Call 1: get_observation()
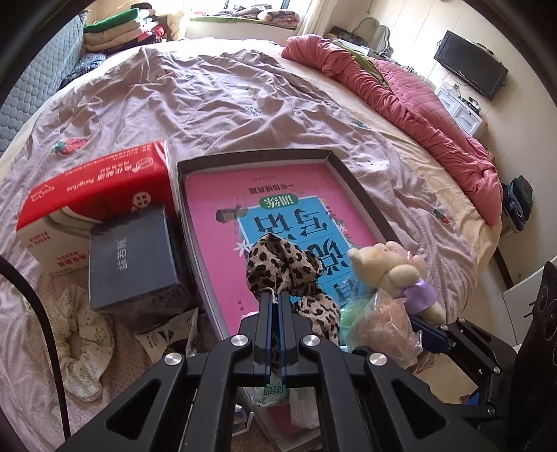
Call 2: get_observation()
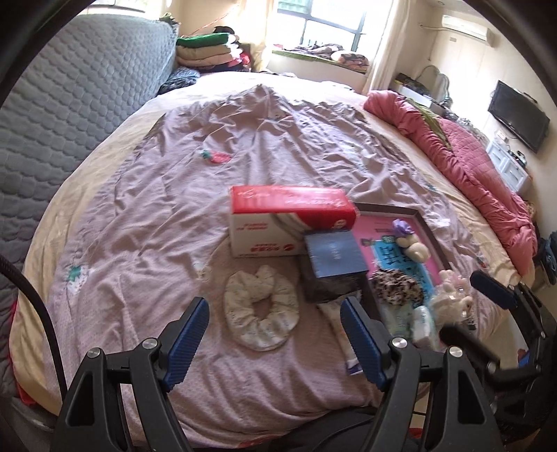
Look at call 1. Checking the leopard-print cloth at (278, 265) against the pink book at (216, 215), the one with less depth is the leopard-print cloth.
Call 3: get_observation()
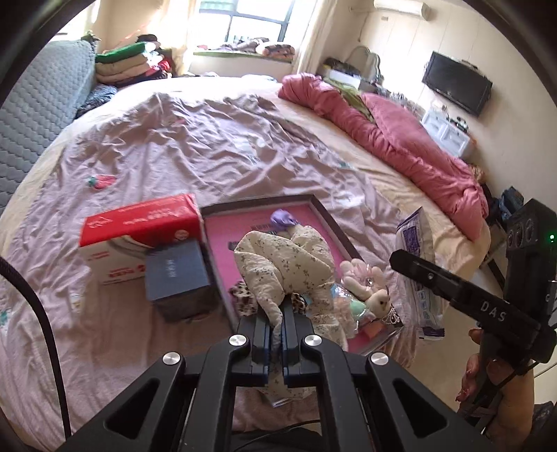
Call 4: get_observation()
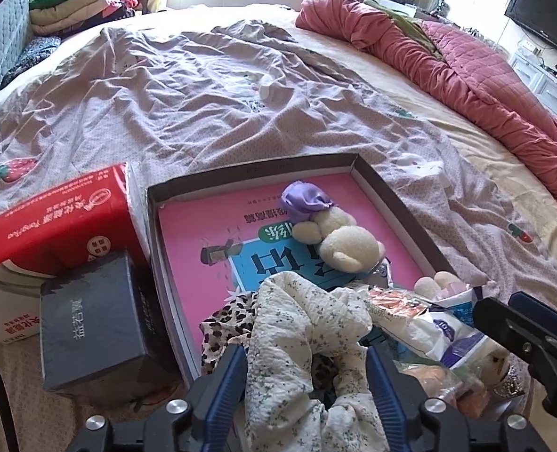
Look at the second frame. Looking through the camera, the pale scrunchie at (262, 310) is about 0.26 metres away.
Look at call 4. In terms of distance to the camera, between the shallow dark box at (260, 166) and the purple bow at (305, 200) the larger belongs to the shallow dark box.
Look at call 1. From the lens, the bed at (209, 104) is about 0.36 metres away.
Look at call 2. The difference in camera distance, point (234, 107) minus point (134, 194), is 0.22 metres.
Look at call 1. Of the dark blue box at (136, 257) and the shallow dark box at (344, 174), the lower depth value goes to the dark blue box.
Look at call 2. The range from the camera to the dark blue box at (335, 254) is 0.26 metres.
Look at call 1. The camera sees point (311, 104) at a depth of 0.45 metres.
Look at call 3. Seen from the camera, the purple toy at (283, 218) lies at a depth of 0.34 metres.
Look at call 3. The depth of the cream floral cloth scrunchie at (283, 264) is 0.11 metres.
